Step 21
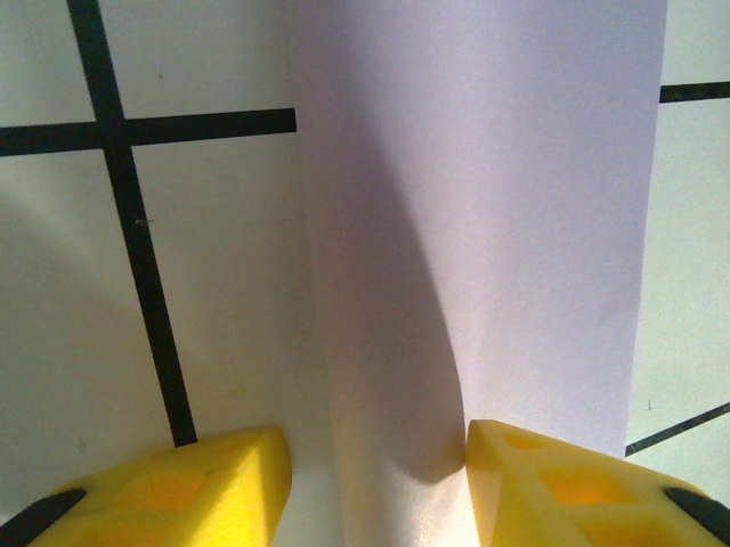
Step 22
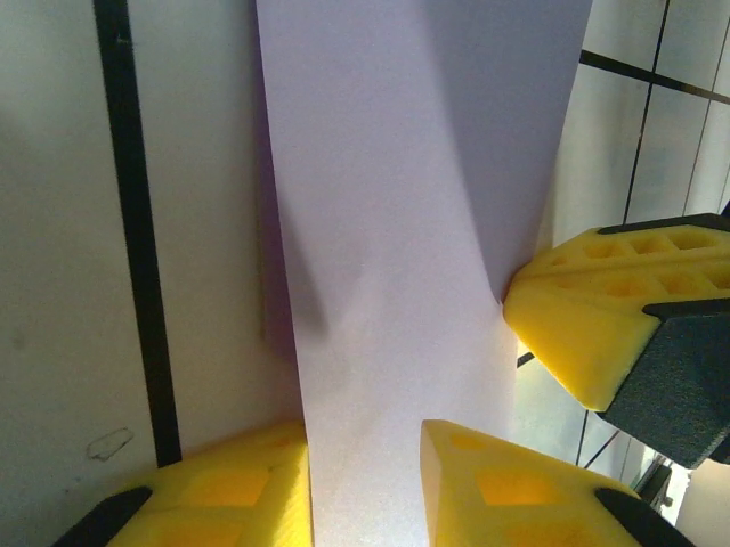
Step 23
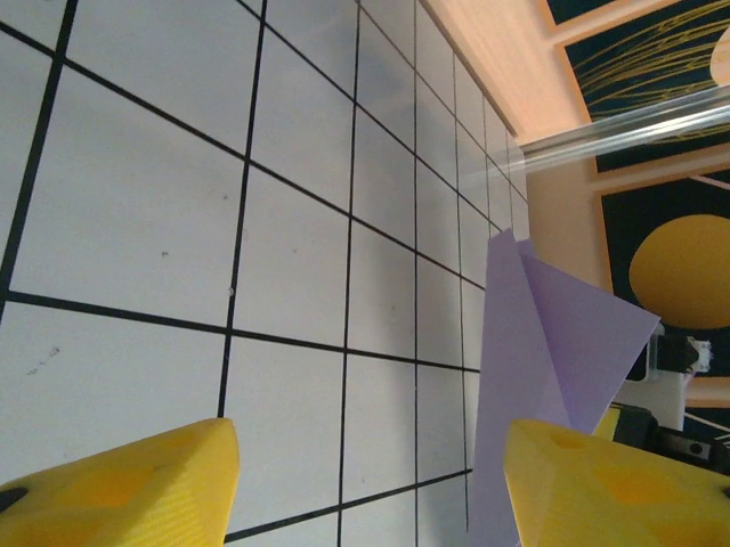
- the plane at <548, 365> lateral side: Right.
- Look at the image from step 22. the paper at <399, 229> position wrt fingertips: Right by 7mm, up by 37mm, forward by 25mm.
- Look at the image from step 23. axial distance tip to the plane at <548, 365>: 95mm.
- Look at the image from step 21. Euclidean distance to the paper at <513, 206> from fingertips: 59mm.
